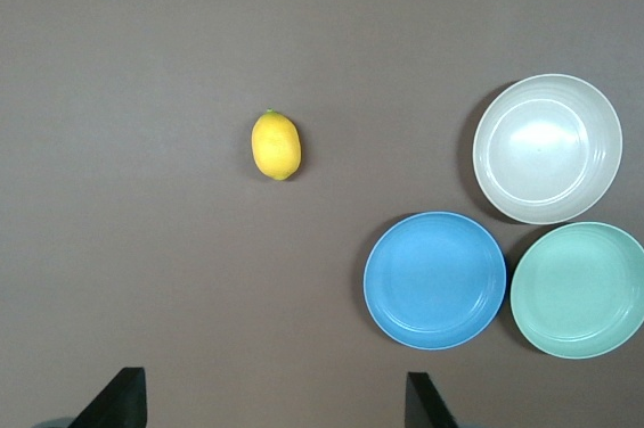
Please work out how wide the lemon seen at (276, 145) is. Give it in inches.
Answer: Just about 2.4in.
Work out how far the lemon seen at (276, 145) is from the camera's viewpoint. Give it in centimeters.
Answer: Roughly 55.2cm.
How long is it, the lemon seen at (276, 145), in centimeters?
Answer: About 9.1cm.
